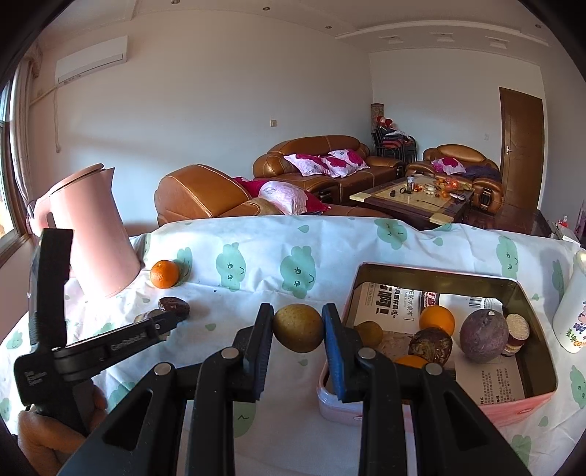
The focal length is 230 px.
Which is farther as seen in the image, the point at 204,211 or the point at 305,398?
the point at 204,211

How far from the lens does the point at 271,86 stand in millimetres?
2316

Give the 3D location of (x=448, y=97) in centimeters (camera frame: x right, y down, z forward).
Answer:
(270.2, -272.1, 255.2)

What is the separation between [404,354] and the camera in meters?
0.171

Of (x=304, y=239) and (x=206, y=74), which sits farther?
(x=206, y=74)

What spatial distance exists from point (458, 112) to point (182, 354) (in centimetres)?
456.0

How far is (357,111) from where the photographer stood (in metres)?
3.439

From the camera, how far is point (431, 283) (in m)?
0.209

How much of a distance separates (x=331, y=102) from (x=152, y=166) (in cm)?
281.6

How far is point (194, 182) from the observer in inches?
44.48

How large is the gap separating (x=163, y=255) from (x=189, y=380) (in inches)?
13.04

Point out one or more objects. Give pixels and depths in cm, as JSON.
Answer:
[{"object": "tin box", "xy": [440, 273], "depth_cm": 19.8}, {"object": "brown fruit", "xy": [297, 328], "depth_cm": 10.6}]

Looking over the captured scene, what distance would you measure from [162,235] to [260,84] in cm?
279.1

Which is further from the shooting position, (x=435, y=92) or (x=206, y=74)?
(x=435, y=92)

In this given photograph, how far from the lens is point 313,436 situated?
122 mm

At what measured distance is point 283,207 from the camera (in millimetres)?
1272

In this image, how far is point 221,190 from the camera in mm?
1133

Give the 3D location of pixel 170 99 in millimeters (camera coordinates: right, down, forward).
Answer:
(-1271, -1554, 1635)
